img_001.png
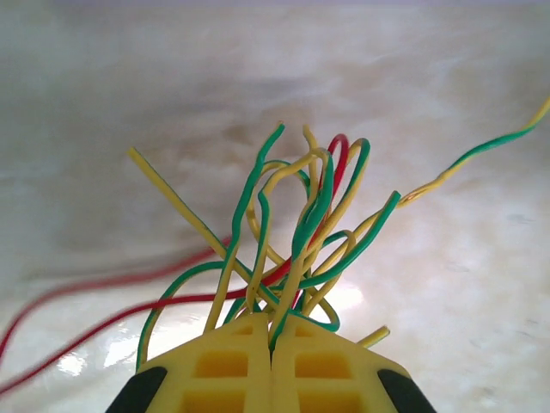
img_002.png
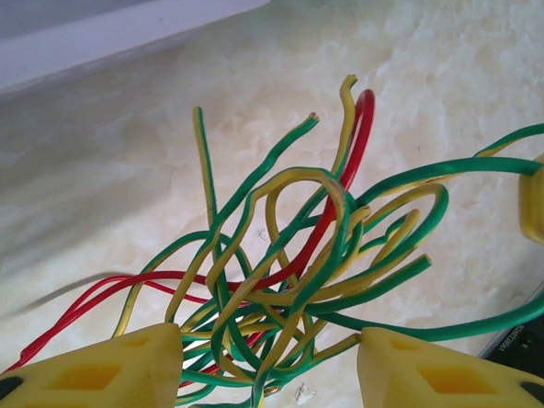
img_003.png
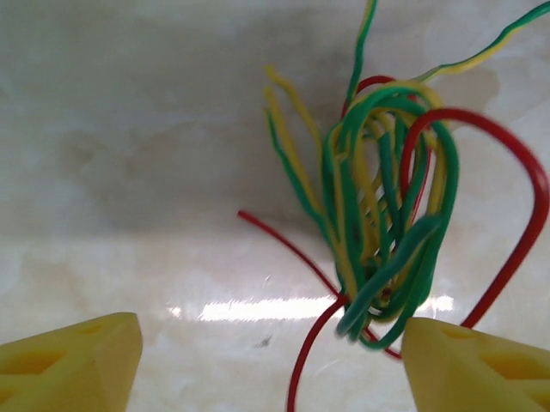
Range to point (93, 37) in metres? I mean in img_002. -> 0.101 m
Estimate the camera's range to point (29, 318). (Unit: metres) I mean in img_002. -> 0.163 m
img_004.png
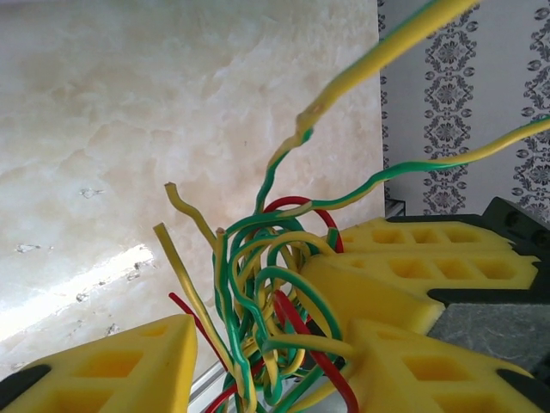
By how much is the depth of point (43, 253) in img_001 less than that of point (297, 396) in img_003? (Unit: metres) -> 0.027 m
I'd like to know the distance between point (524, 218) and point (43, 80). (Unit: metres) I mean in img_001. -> 0.254 m
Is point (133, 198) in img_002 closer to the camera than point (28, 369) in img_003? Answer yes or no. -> no
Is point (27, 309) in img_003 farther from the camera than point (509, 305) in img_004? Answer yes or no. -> yes
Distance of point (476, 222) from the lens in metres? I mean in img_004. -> 0.130 m
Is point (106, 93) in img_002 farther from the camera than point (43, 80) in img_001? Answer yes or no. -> yes
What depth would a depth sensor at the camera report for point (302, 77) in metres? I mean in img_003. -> 0.129 m
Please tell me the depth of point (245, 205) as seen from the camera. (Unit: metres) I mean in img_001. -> 0.141 m
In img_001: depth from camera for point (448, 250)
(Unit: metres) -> 0.187 m
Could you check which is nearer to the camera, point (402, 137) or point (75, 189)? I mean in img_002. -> point (75, 189)
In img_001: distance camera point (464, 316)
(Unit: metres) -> 0.197 m
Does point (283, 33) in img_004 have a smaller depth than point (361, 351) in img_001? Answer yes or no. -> no
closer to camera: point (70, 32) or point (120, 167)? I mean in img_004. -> point (70, 32)
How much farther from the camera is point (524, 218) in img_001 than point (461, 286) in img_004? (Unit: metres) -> 0.113 m
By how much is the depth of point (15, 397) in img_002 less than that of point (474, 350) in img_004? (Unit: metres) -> 0.026 m
